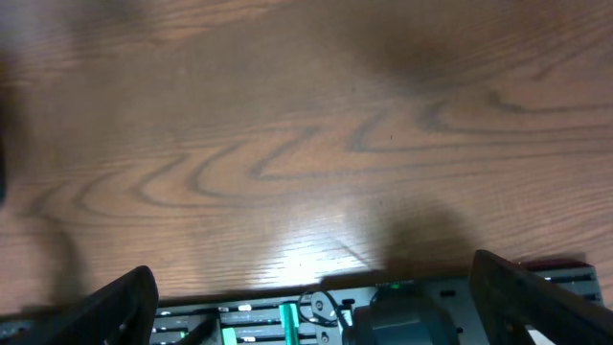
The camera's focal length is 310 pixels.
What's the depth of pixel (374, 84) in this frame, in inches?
15.6 in
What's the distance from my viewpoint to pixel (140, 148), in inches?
18.6 in
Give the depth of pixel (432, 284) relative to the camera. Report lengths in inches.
13.5 in
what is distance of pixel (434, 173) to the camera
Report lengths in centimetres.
37.5 cm
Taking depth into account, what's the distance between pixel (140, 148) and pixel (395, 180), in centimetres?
37.6 cm
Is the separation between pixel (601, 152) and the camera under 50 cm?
Yep
